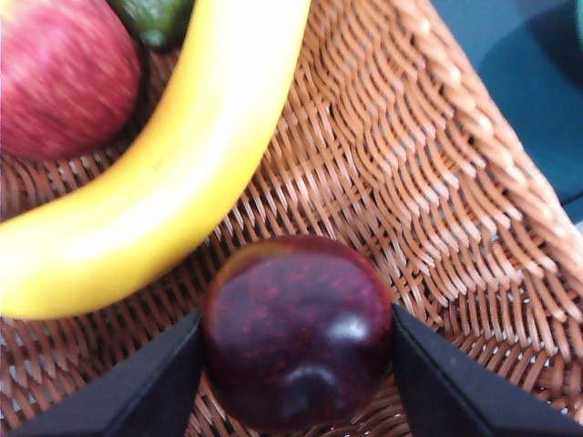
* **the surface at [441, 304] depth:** 0.172m
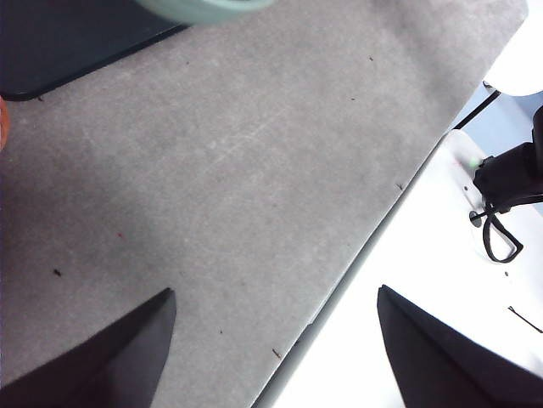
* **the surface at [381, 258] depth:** 0.363m
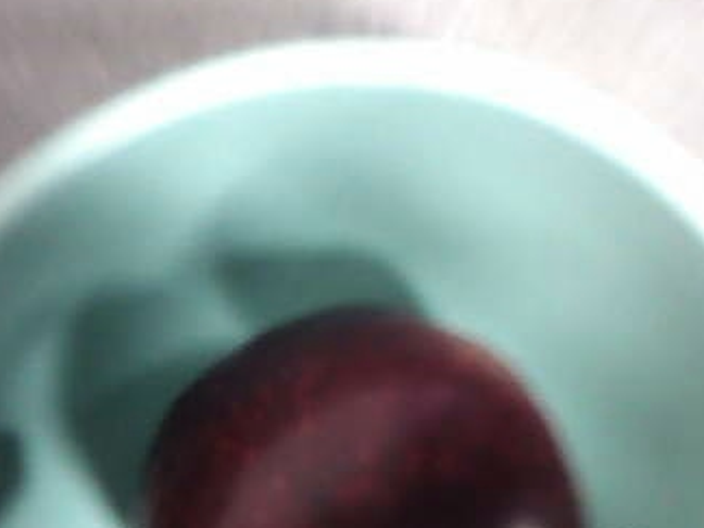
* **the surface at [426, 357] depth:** 0.120m
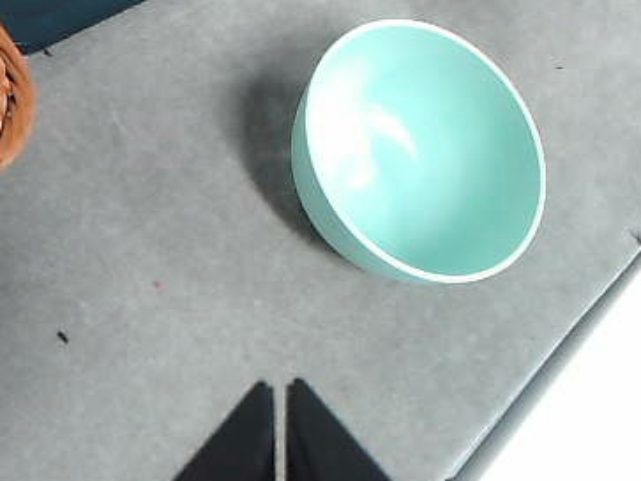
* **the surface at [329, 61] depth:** 0.338m
